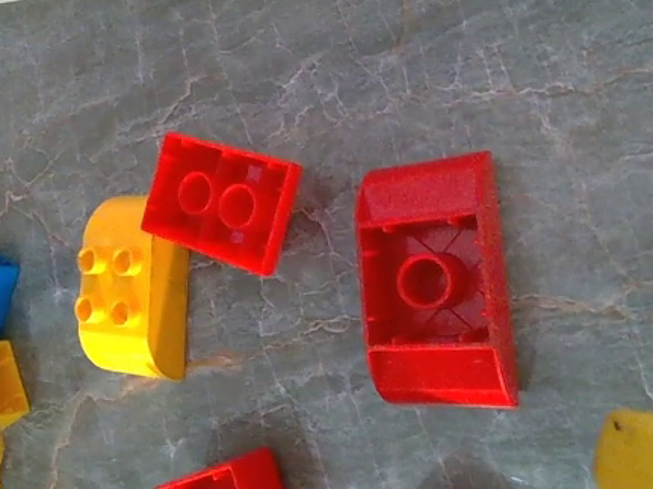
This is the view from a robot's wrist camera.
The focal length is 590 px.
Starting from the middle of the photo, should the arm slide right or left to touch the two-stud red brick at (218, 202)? Left
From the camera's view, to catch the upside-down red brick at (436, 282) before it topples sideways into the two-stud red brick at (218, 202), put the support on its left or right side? Left
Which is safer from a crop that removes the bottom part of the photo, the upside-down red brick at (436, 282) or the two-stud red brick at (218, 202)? The two-stud red brick
